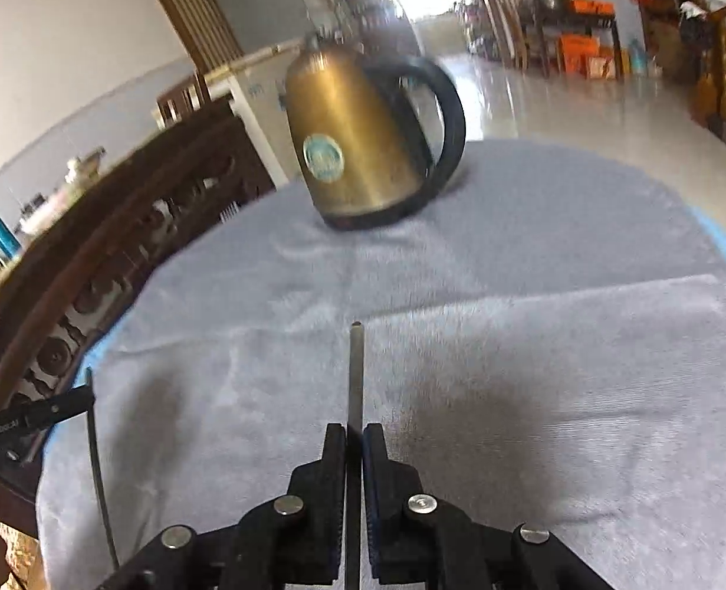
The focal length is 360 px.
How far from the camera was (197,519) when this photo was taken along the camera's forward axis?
22.2 centimetres

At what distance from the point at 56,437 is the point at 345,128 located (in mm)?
535

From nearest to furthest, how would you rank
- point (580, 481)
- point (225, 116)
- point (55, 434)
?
point (580, 481) → point (55, 434) → point (225, 116)

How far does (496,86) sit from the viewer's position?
9.319 ft

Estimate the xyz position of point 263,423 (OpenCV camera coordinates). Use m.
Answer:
(-0.081, 0.103, 0.272)

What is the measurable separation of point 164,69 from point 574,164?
2360 millimetres

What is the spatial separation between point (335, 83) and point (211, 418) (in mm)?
351

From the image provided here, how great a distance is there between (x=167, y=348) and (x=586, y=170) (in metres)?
0.579

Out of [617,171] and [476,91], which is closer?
[617,171]

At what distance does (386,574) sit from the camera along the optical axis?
0.061 m

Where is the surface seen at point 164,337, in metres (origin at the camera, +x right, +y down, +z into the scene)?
(-0.254, 0.049, 0.412)

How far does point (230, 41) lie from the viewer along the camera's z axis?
2.263 m

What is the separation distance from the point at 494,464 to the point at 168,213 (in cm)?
69.5

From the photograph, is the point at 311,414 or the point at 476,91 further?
the point at 476,91

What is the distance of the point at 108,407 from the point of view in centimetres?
35.3

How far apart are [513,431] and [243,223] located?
0.508 m

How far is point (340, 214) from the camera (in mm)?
422

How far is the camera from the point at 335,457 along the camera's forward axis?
9.6 centimetres

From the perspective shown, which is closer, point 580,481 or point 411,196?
point 580,481

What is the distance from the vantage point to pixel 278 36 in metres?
2.296

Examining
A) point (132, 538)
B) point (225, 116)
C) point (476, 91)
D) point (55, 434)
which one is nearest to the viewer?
point (132, 538)

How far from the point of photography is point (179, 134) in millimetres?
651

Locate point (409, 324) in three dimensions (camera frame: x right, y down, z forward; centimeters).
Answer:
(3.8, 2.4, 30.0)
